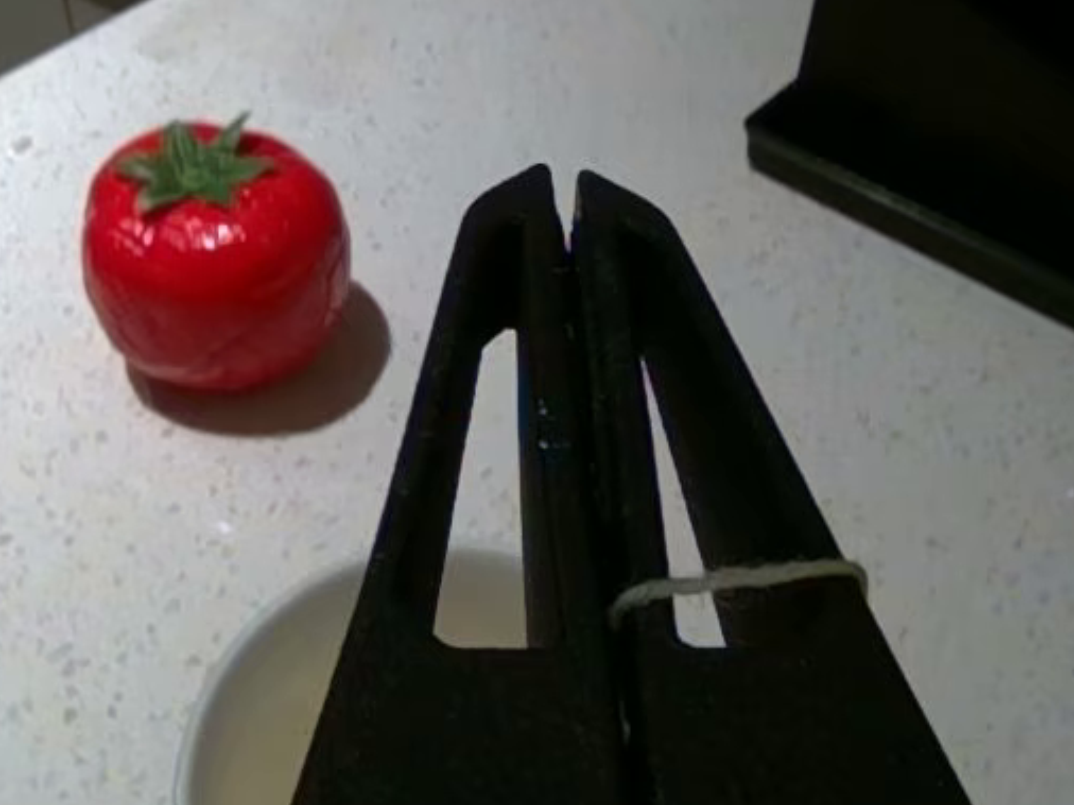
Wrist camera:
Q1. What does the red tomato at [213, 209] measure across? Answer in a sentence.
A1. The red tomato at [213, 209] is approximately 0.071 m in width.

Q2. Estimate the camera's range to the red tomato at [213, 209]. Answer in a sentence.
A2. In camera coordinates, the red tomato at [213, 209] has a depth of 0.371 m.

